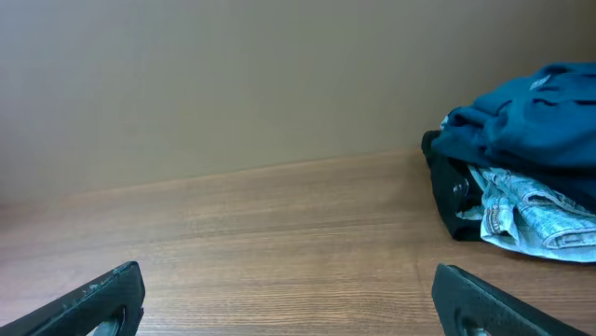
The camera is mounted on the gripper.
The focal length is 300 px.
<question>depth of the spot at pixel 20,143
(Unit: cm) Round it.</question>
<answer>The camera is 69cm from the spot at pixel 20,143.</answer>
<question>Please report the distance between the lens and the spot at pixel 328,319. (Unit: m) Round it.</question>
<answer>The camera is 0.29m from the spot at pixel 328,319.</answer>
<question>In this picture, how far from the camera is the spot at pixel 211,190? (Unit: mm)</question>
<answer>About 597mm from the camera.</answer>
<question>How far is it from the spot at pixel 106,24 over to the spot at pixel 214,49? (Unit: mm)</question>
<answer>The distance is about 204mm.</answer>
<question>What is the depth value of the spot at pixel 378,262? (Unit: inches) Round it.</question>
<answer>It's about 13in away.</answer>
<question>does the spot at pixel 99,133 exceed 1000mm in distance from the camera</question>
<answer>No.</answer>
